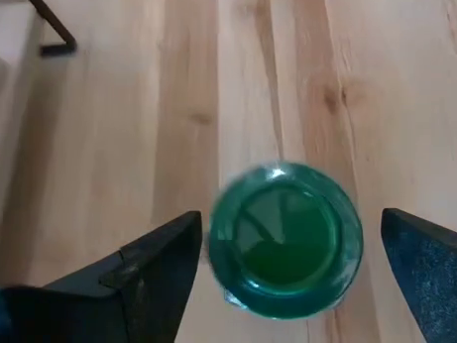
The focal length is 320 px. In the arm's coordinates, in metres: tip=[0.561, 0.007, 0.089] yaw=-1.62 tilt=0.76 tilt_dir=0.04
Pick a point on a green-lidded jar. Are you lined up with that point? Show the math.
Green-lidded jar: pixel (286, 234)
Going straight down, the gripper lands at: (288, 223)
Gap right in the picture ≈ -0.001 m
Gap up in the picture ≈ -0.007 m
Picture right, in the arm's axes = (cos(yaw), sin(yaw)) = (cos(-1.62), sin(-1.62)) = (-0.049, -0.999)
Picture up, in the arm's axes = (-sin(yaw), cos(yaw)) = (0.999, -0.049)
Move = gap right × picture right + gap up × picture up = -0.001 × (-0.049, -0.999) + (-0.007) × (0.999, -0.049) = (-0.007, 0.001) m
Goal = tip + move = (0.561, 0.007) + (-0.007, 0.001) = (0.554, 0.008) m
Distance to move = √((-0.007)² + 0.001²) = 0.007 m
Lined up (within 0.02 m)? 0.007 < 0.02, so yes
